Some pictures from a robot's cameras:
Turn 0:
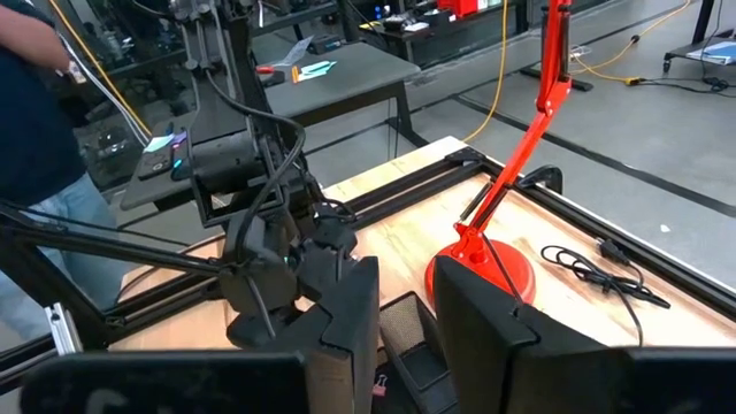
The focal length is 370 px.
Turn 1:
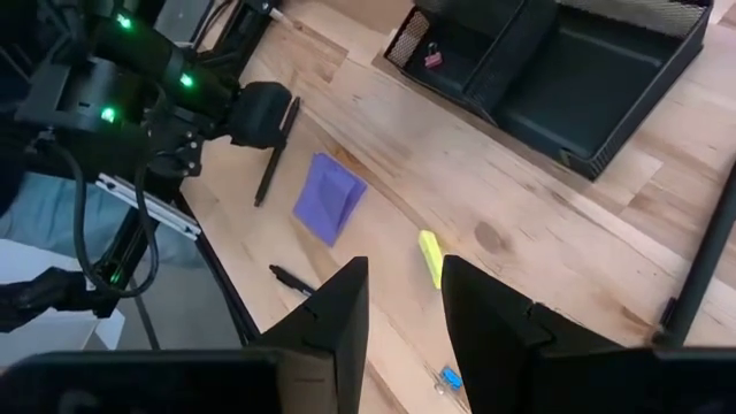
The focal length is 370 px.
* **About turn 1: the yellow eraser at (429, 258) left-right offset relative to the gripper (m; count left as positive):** -0.035
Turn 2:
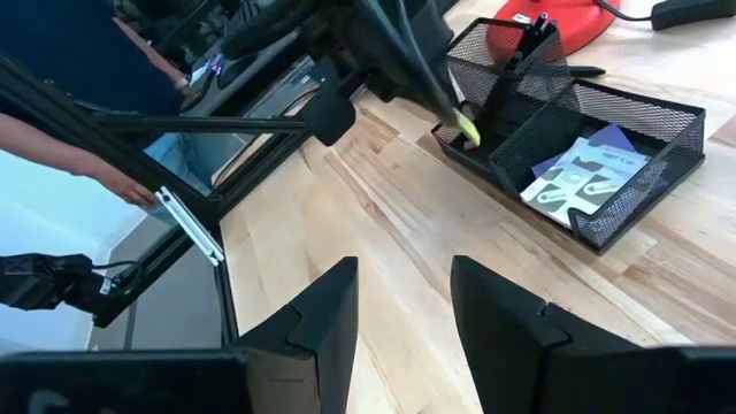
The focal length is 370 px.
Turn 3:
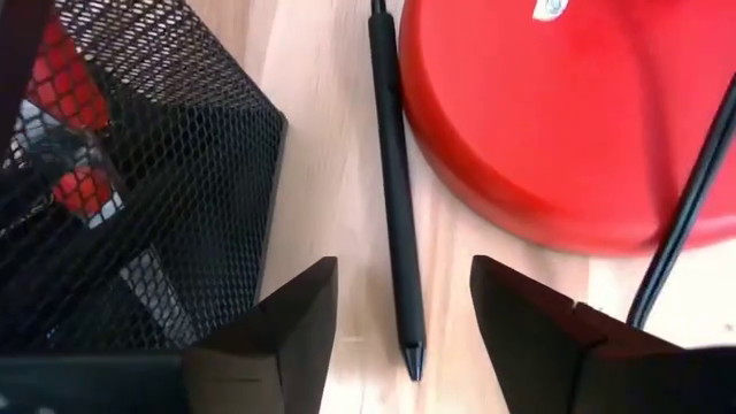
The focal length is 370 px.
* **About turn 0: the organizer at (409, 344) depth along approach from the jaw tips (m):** 0.271
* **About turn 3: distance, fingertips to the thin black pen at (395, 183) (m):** 0.037
